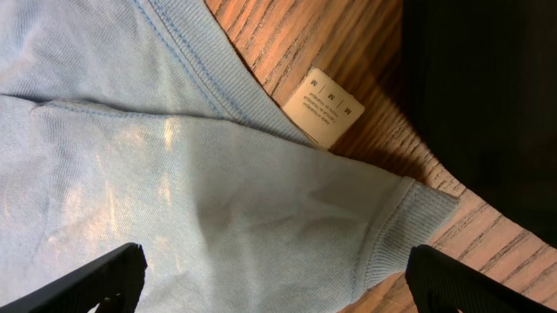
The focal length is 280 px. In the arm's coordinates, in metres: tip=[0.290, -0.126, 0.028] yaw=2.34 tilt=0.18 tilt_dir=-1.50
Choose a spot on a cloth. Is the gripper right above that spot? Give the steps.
Cloth: at (157, 157)
Going straight down, the gripper lands at: (287, 207)
Gap right in the picture ≈ -0.062 m
Gap up in the picture ≈ 0.021 m
Picture right, in the arm's axes = (cos(yaw), sin(yaw)) = (cos(2.34), sin(2.34)) = (-0.696, 0.718)
Picture up, in the arm's axes = (-sin(yaw), cos(yaw)) = (-0.718, -0.696)
Move = gap right * picture right + gap up * picture up = -0.062 * (-0.696, 0.718) + 0.021 * (-0.718, -0.696) = (0.028, -0.059) m
New position = tip + move = (0.290, -0.126) + (0.028, -0.059) = (0.318, -0.185) m
Distance to move = sqrt(0.028^2 + (-0.059)^2) = 0.065 m
Lined up (within 0.02 m)? 0.065 >= 0.02, so no
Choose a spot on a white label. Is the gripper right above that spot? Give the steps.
White label: at (322, 108)
Going straight down, the gripper lands at: (287, 207)
Gap right in the picture ≈ 0.013 m
Gap up in the picture ≈ 0.045 m
Picture right, in the arm's axes = (cos(yaw), sin(yaw)) = (cos(2.34), sin(2.34)) = (-0.696, 0.718)
Picture up, in the arm's axes = (-sin(yaw), cos(yaw)) = (-0.718, -0.696)
Move = gap right * picture right + gap up * picture up = 0.013 * (-0.696, 0.718) + 0.045 * (-0.718, -0.696) = (-0.041, -0.022) m
New position = tip + move = (0.290, -0.126) + (-0.041, -0.022) = (0.249, -0.148) m
Distance to move = sqrt((-0.041)^2 + (-0.022)^2) = 0.047 m
Lined up (within 0.02 m)? 0.047 >= 0.02, so no
